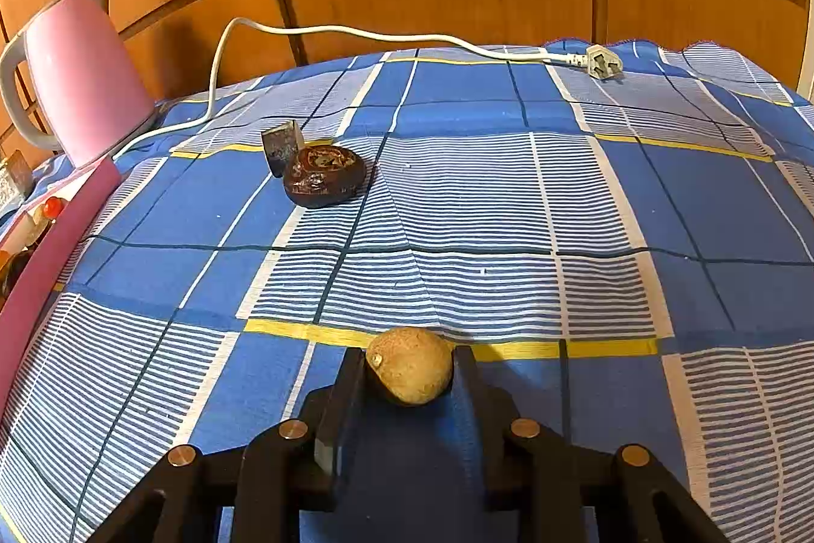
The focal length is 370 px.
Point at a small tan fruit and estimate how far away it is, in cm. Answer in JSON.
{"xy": [411, 365], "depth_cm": 10.6}
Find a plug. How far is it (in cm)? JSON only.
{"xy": [603, 64], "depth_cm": 27.4}
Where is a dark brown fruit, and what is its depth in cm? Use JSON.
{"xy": [325, 175], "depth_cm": 18.8}
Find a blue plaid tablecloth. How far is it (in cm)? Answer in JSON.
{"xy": [537, 211], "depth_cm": 17.0}
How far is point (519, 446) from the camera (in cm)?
7.0
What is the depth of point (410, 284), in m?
0.150
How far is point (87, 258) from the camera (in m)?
0.192
